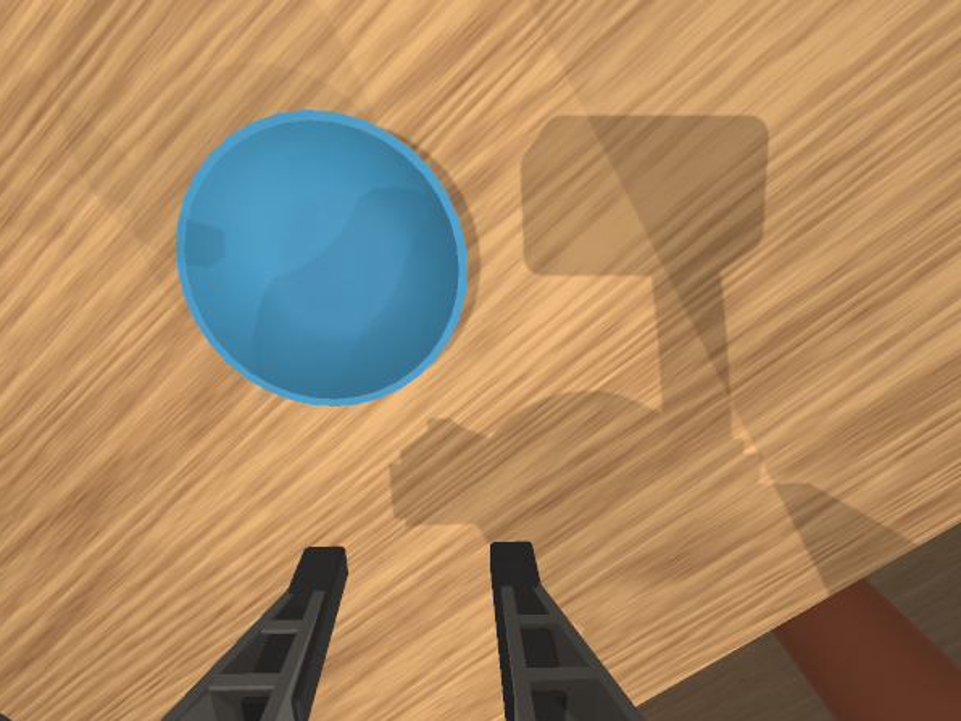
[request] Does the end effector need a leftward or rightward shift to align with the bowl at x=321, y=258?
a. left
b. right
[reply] a
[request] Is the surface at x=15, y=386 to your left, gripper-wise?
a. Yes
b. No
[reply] a
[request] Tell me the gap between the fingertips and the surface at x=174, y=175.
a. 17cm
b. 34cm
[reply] a
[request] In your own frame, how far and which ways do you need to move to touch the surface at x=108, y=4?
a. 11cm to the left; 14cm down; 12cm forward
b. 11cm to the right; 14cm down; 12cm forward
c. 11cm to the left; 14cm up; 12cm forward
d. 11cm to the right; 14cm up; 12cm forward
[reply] c
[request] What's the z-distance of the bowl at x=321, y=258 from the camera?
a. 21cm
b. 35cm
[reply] a
